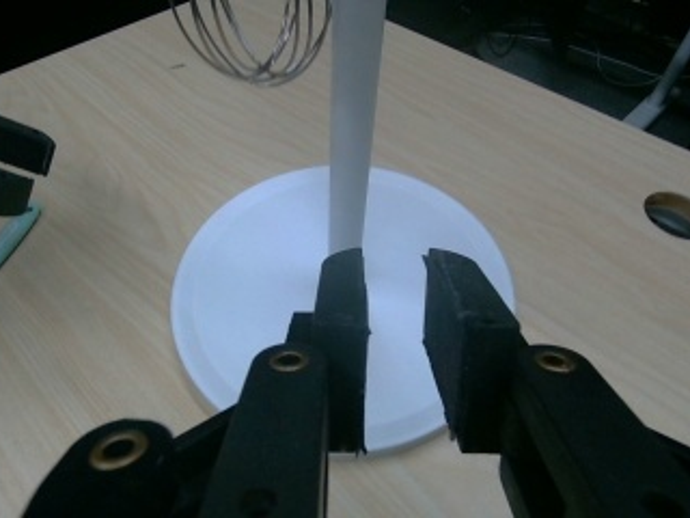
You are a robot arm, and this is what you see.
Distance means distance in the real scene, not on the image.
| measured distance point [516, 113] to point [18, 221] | 407 mm |
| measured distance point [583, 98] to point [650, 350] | 1503 mm |
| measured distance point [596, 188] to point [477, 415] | 343 mm |
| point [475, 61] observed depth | 476 mm |
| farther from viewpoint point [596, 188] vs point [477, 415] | point [596, 188] |
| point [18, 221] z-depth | 326 mm |
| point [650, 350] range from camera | 275 mm |
